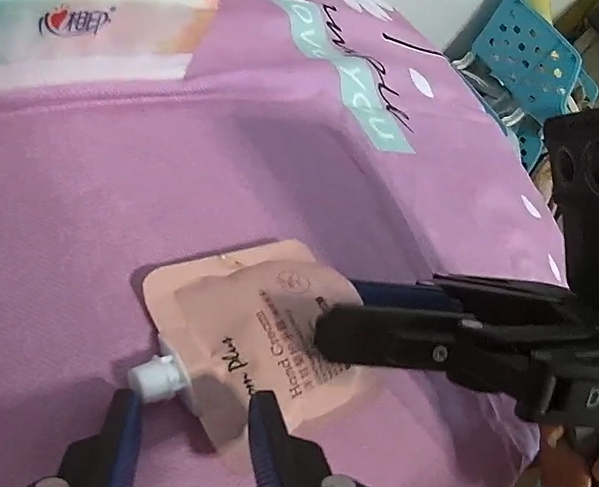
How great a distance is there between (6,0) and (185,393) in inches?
5.41

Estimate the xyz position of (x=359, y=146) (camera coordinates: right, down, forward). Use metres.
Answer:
(0.037, -0.058, 0.263)

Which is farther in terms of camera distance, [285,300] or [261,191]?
[261,191]

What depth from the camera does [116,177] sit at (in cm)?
15.3

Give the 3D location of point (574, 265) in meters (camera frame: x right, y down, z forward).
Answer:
(0.129, 0.006, 0.179)

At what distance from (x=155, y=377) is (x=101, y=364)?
17 mm

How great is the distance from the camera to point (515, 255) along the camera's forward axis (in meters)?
0.33

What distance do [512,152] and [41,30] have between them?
47.9 cm

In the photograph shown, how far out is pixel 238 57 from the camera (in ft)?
0.78

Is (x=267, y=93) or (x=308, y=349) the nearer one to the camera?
(x=308, y=349)

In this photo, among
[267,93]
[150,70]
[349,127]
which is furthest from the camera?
[349,127]

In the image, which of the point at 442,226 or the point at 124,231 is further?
the point at 442,226

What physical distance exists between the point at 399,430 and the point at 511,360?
76 millimetres

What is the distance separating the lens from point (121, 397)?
0.332 ft

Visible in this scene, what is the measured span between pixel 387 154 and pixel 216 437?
0.21m

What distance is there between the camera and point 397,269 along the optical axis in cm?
22.2

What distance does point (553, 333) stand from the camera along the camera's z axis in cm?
12.0

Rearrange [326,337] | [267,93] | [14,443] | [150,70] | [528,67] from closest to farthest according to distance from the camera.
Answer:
[14,443], [326,337], [150,70], [267,93], [528,67]

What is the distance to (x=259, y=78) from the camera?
0.23 meters

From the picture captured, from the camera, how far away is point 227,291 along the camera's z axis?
146 millimetres

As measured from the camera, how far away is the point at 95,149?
154 mm

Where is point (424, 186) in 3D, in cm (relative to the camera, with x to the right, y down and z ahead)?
(8.4, -3.8, 28.7)

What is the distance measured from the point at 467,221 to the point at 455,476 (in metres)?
0.18
